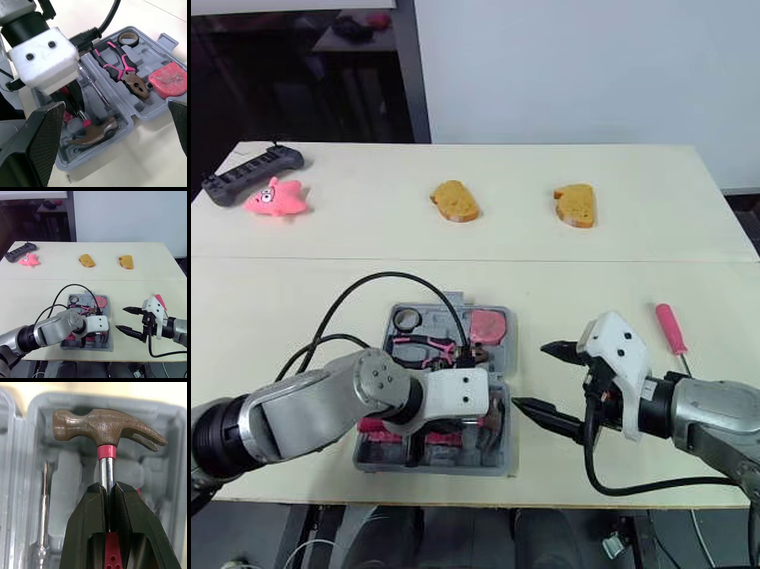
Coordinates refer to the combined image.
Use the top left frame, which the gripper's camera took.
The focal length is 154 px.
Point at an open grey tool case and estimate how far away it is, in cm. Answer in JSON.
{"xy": [152, 58], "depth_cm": 28.2}
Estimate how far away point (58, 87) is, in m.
0.14
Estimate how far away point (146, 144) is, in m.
0.20
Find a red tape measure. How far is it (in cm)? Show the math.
Position in the image: (169, 80)
Edges: (155, 91), (185, 70)
Span in the image = √((185 − 155)² + (91 − 70)²) = 37 px
Physical span ≈ 5.8 cm
Distance from the camera = focal length × physical span / span in the image = 154 × 5.8 / 37 = 24.1 cm
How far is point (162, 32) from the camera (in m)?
0.33
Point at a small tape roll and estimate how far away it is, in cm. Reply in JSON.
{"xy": [127, 38], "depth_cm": 32.7}
